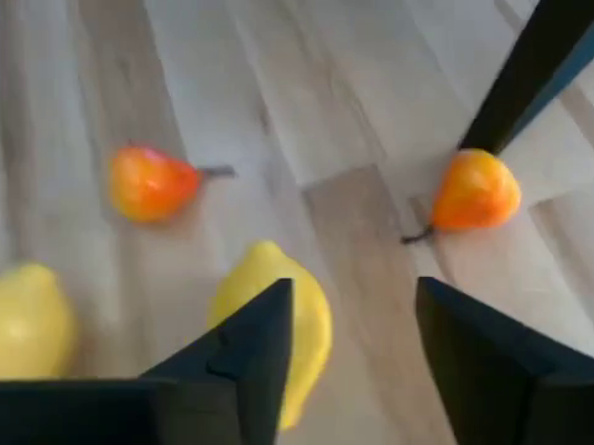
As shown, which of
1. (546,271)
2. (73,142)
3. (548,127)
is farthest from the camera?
(73,142)

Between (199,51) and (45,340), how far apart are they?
15.6 centimetres

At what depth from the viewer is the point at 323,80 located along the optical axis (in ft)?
0.667

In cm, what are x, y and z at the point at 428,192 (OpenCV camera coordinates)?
(5.9, -1.4, 17.6)

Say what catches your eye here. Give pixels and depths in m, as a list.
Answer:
- yellow lemon-like fruit (312,324): 0.121 m

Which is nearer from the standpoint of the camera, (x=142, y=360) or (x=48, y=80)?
(x=142, y=360)

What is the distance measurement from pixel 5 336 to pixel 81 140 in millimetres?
104

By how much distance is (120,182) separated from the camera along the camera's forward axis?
166mm

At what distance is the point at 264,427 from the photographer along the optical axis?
74 millimetres

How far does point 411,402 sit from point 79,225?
16.2 centimetres

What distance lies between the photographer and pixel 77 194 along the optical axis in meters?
0.195

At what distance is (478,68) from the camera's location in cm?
19.6

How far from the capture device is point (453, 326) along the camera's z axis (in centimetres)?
8.0

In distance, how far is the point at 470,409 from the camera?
0.074 metres

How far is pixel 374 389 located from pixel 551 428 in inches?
4.18

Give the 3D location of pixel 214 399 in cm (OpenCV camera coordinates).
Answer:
(-1.0, 2.2, 5.0)

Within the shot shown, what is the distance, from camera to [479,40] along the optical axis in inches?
7.97
